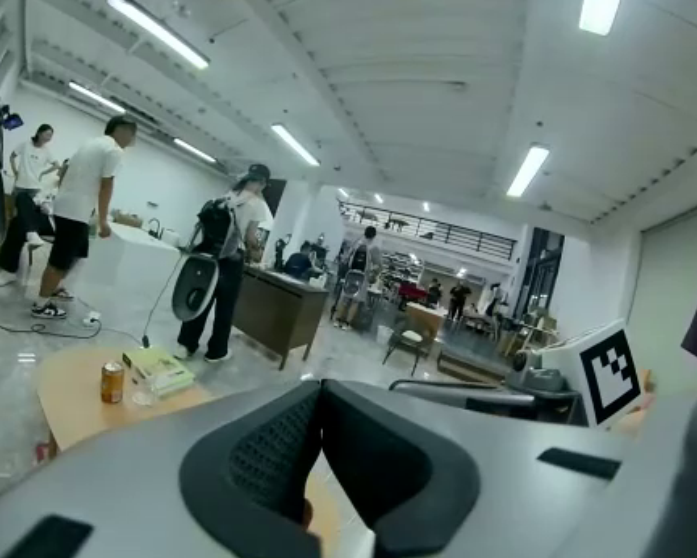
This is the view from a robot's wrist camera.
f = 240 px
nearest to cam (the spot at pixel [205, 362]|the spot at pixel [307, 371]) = The spot at pixel [205, 362]
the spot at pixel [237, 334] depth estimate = 2.41 m
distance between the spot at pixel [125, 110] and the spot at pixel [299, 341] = 5.44 m
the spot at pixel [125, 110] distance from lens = 2.91 m
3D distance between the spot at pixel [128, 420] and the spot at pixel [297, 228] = 4.47 m
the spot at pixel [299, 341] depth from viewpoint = 2.22 m
